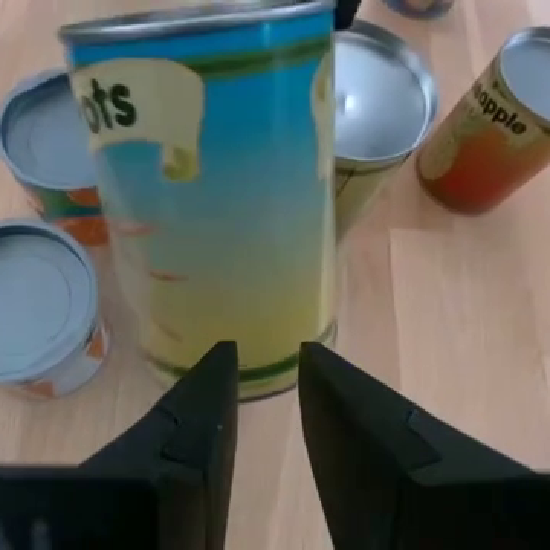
The displacement from the fingertips to the pale-blue-topped can @ x=200, y=81 in the end-effector frame is 14 millimetres left, 57 millimetres up and 10 millimetres forward.
The displacement from the fingertips to the tomato can @ x=37, y=130 in the end-effector frame is 91 millimetres left, 38 millimetres up and 131 millimetres forward.
The displacement from the fingertips to the pale yellow label @ x=139, y=93 in the end-effector frame is 27 millimetres left, 55 millimetres up and 11 millimetres forward.
